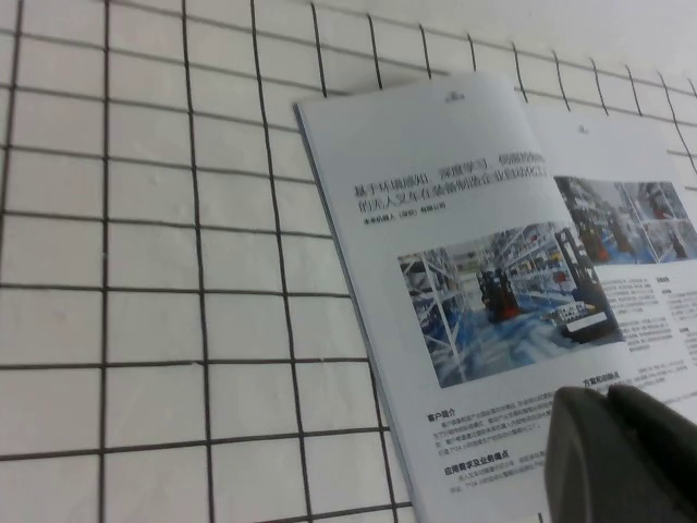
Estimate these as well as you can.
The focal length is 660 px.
Are the camera and the surface at (x=195, y=367) more than 400 millimeters apart? True or false?
False.
Give me the direct distance from the surface at (x=31, y=434) to the surface at (x=234, y=55). Use mm. No need to be exact.
276
What's the camera's distance to the surface at (x=86, y=400)? Use mm. No need to be exact.
309
If I'm looking through this camera, how far away is the surface at (x=234, y=55)? Use mm. No need to be exact.
448
Depth of the surface at (x=31, y=434) from the viewer? Use mm. No need to be exact.
293
